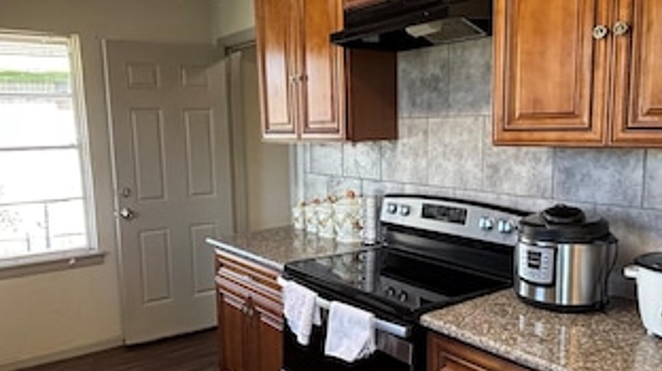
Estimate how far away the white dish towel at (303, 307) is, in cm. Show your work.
Edge pixels: (293, 281), (303, 345)
Actual size: about 26.0 cm
Apparent size = sqrt((303 - 293)^2 + (345 - 281)^2) = 65 px
Focal length: about 550 px
Distance = focal length * actual size / apparent size = 550 * 26.0 / 65 = 220.0 cm
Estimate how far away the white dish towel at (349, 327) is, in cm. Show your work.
Edge pixels: (349, 304), (349, 362)
Actual size: about 20.3 cm
Apparent size = 362 - 304 = 58 px
Distance = focal length * actual size / apparent size = 550 * 20.3 / 58 = 192.5 cm
